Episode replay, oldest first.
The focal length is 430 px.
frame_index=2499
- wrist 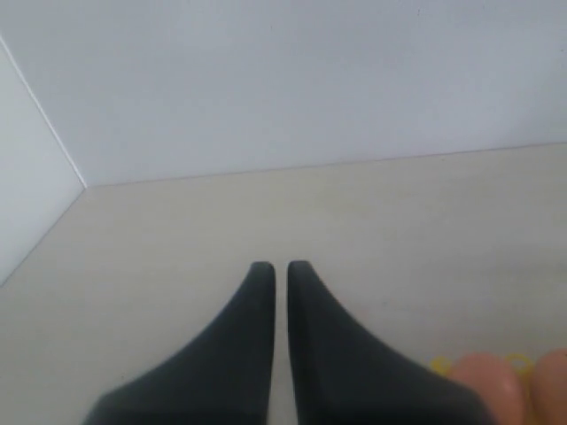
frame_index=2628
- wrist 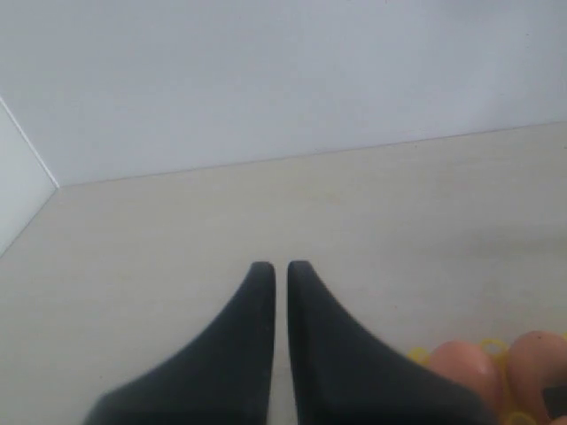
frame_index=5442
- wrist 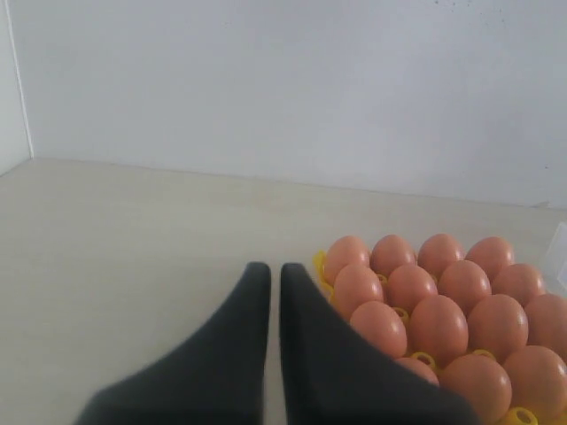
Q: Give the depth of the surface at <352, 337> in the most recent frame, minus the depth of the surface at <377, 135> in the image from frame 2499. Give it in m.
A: -0.475 m
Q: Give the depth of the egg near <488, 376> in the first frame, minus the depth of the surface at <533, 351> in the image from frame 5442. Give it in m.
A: -0.066 m
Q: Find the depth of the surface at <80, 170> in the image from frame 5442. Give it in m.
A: 0.694 m
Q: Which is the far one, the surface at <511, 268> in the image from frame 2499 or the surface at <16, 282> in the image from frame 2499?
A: the surface at <16, 282> in the image from frame 2499
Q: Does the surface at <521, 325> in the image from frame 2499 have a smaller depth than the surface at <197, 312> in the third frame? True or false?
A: true
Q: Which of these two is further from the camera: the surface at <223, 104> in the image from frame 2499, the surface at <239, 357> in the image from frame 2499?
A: the surface at <223, 104> in the image from frame 2499
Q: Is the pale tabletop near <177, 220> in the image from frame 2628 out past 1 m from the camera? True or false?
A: false
